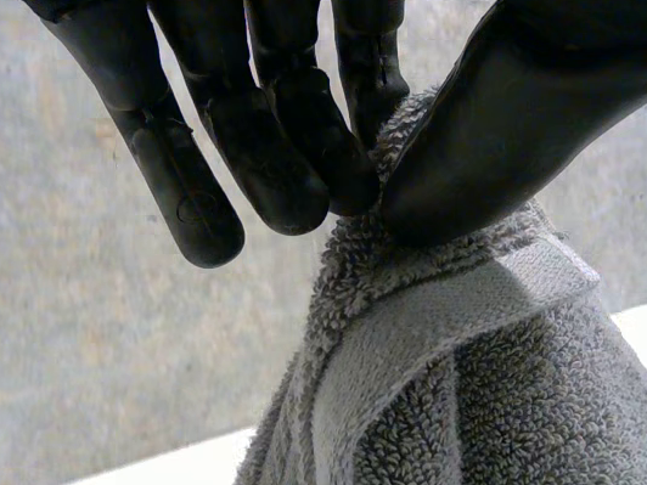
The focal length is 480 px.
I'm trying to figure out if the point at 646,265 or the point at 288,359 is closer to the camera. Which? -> The point at 288,359.
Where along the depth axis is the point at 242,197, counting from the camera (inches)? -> Approximately 25.0 inches.
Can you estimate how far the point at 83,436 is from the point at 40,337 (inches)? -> Approximately 5.1 inches.
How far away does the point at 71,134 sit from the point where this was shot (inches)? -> Approximately 22.6 inches.
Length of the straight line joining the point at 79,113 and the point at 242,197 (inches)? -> Approximately 8.3 inches.
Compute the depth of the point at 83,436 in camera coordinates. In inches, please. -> Approximately 22.8 inches.
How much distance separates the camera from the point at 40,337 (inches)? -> Approximately 22.2 inches.
